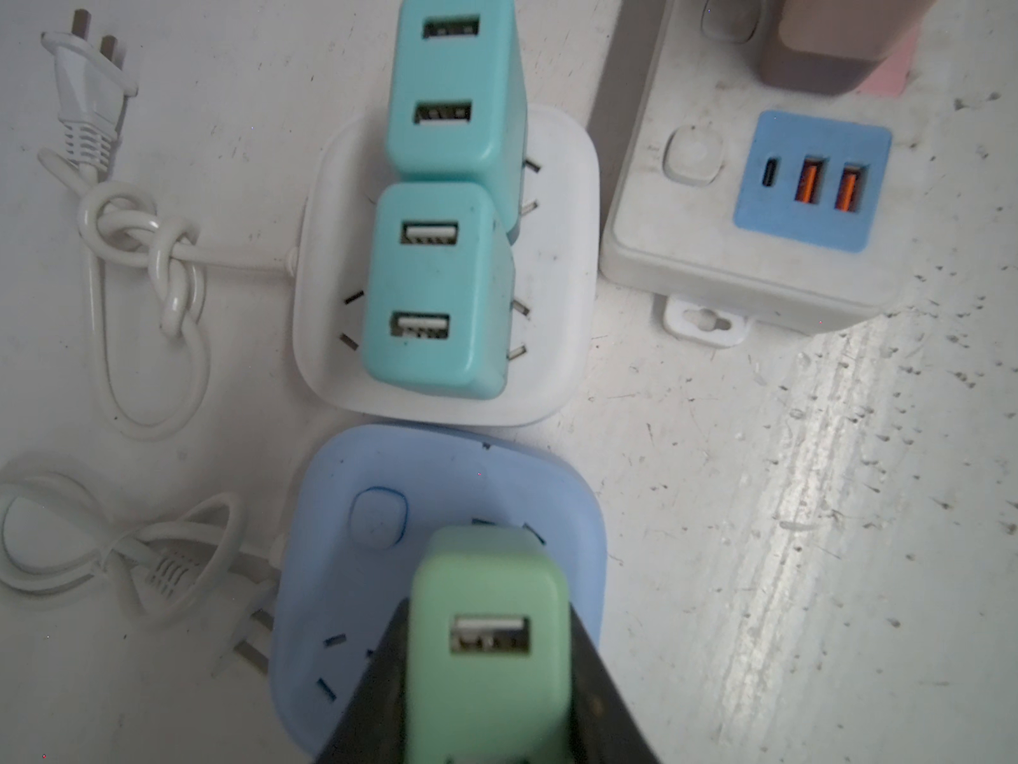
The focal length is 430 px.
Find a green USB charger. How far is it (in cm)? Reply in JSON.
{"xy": [488, 654], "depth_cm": 6.8}
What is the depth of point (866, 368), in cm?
13.9
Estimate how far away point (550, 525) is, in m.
0.122
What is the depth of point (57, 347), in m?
0.197
